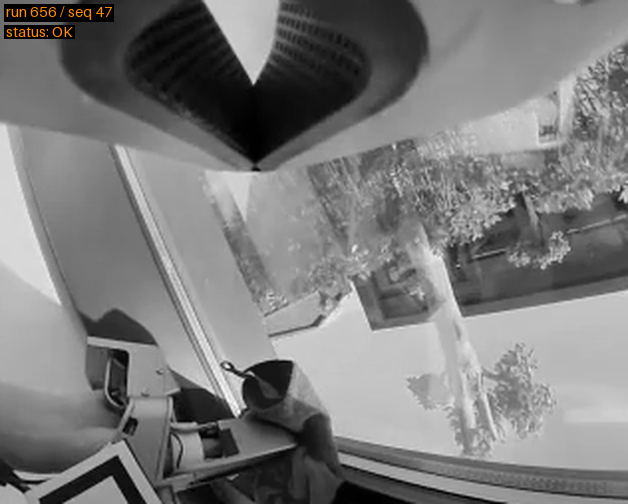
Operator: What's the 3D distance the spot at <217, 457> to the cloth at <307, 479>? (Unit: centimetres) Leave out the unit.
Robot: 7.4
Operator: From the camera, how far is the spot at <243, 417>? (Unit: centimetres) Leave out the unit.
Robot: 20.0
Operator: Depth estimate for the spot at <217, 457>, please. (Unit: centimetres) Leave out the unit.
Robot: 16.1
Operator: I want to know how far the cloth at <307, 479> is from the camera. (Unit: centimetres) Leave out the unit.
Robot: 18.5
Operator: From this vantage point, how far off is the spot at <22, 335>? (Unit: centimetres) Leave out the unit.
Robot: 24.2
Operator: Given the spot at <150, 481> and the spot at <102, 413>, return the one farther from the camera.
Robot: spot at <102, 413>
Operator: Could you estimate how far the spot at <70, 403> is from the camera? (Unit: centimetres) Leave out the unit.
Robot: 15.1
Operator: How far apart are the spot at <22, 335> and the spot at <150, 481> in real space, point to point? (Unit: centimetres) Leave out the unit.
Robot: 28.2
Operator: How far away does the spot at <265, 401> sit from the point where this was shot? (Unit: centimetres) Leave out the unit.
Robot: 21.2
